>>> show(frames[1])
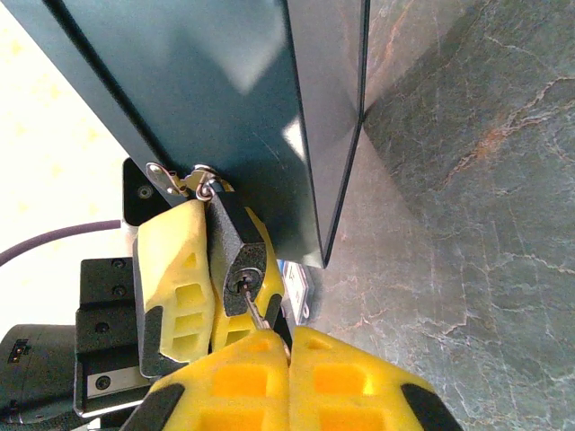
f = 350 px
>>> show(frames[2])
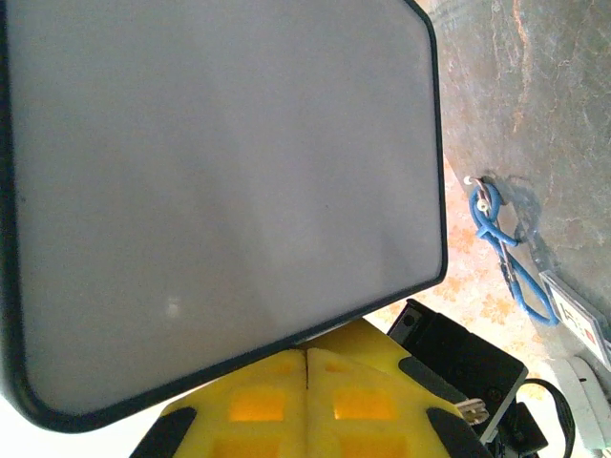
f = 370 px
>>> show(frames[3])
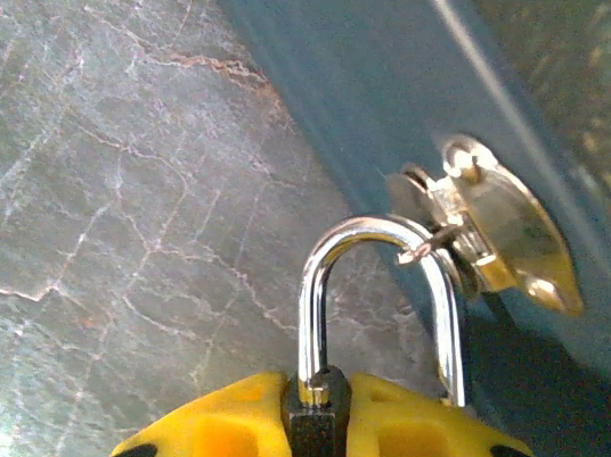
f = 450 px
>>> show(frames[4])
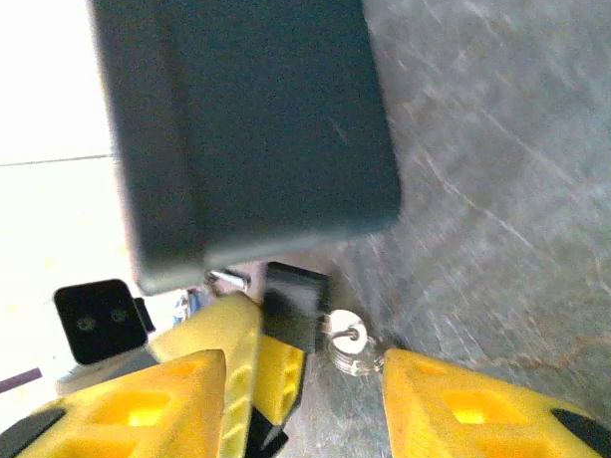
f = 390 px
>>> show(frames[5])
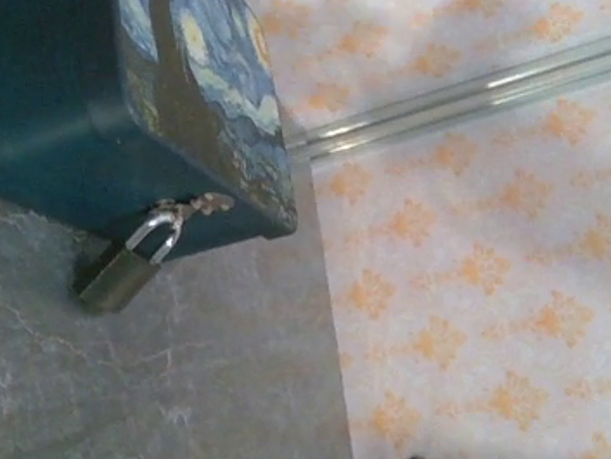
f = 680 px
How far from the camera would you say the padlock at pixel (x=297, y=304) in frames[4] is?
approx. 15.8cm

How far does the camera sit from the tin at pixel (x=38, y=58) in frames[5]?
approx. 21.5cm

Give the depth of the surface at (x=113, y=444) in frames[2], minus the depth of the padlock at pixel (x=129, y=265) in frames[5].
33.0cm

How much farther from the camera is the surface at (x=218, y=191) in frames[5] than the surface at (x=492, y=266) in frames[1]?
13.4cm

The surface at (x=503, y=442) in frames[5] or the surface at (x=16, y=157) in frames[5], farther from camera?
the surface at (x=503, y=442) in frames[5]

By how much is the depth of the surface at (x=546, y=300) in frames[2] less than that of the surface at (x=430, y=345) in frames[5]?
32.2cm

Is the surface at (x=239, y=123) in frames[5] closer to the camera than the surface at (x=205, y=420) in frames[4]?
no

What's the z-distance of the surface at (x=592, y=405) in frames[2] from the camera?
approx. 38.0cm

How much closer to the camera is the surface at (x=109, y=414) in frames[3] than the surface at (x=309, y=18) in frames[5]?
57.6cm

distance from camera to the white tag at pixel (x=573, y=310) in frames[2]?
approx. 32.4cm

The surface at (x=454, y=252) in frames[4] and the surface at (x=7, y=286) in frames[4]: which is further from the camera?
the surface at (x=7, y=286) in frames[4]

